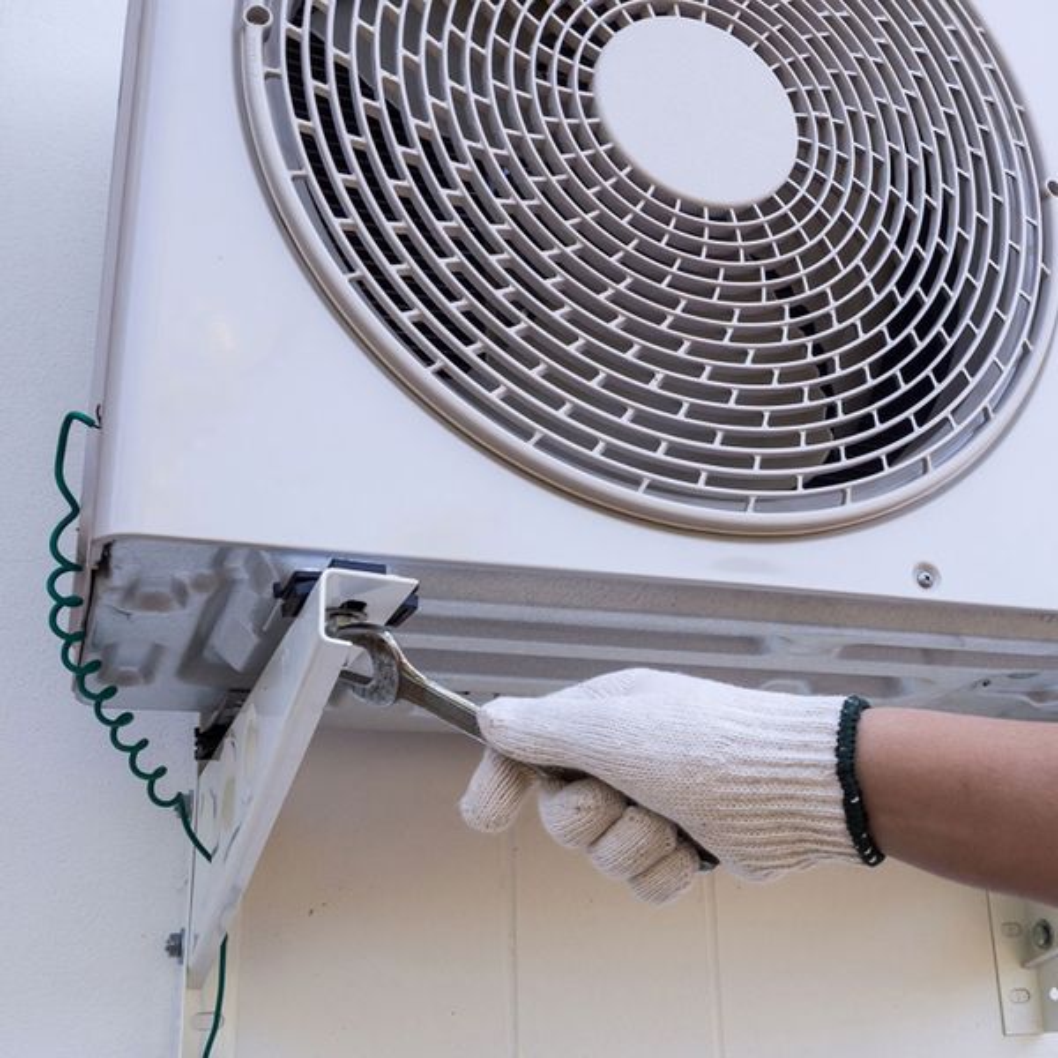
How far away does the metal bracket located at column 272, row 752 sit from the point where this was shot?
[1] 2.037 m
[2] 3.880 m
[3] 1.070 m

[3] 1.070 m

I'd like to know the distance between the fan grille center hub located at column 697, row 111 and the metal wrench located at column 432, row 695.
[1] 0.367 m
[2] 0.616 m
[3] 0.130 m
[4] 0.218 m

[1] 0.367 m

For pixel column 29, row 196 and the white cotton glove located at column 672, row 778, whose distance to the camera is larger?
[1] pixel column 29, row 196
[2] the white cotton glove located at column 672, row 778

[1] pixel column 29, row 196

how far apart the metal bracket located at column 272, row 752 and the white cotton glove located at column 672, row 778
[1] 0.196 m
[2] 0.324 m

[1] 0.196 m

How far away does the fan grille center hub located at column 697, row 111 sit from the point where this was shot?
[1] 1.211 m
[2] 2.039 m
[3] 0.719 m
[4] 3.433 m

[1] 1.211 m

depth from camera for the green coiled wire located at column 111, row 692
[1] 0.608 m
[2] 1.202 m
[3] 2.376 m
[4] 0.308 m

[2] 1.202 m

